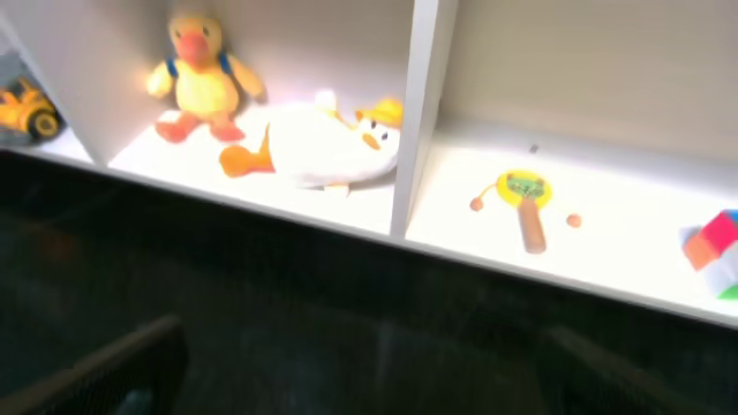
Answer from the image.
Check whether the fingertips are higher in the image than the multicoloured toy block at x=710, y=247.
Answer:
no
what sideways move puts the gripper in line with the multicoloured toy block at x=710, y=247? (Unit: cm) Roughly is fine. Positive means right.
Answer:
24
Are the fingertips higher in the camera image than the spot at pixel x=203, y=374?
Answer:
yes
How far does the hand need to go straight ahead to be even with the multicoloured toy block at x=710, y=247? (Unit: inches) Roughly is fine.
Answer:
6
